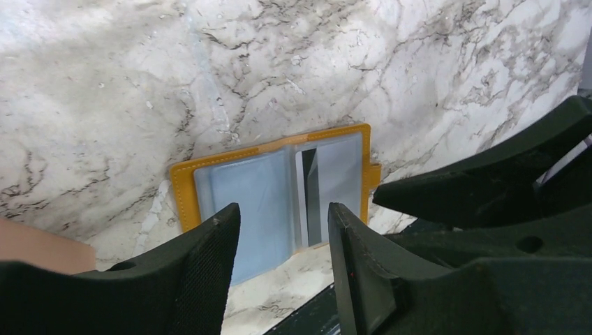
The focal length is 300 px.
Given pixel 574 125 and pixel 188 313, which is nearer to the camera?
pixel 188 313

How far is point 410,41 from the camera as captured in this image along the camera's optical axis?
26.2 cm

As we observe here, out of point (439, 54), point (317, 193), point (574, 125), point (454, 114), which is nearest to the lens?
point (574, 125)

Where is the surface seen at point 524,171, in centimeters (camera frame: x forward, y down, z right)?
(16.7, 0.0, 12.6)

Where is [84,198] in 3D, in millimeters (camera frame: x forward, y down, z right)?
(164, 15, -117)

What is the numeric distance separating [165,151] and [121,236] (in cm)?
5.8

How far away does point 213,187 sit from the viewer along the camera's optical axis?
0.20 metres

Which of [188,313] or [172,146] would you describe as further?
[172,146]

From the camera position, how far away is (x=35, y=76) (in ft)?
0.45

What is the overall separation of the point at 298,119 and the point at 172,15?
10.3cm

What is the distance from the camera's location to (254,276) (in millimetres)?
241

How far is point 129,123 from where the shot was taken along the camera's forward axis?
0.17 metres

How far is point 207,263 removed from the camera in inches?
3.68

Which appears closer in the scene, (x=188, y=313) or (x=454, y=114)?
(x=188, y=313)

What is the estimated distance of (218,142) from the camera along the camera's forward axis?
196mm

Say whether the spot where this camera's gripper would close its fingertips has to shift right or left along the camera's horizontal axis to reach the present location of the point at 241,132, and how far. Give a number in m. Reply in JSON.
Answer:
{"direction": "left", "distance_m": 0.031}

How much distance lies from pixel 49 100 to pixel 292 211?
160 mm

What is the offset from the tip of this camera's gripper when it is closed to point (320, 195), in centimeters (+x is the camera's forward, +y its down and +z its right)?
(9.5, 0.1, 2.4)

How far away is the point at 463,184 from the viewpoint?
183 millimetres

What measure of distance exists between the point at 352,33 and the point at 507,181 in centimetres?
14.6

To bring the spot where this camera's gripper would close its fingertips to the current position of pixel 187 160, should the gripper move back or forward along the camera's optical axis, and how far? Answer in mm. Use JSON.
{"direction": "forward", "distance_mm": 36}

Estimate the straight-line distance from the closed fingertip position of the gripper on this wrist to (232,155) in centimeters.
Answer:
6.8

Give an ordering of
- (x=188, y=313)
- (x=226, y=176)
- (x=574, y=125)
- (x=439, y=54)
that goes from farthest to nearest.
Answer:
(x=439, y=54) > (x=226, y=176) > (x=574, y=125) > (x=188, y=313)

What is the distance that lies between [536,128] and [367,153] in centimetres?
12.3

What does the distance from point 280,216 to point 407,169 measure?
0.517ft

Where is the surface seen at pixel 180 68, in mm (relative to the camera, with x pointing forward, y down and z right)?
(170, -58, -67)

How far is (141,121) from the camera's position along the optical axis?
16.8cm
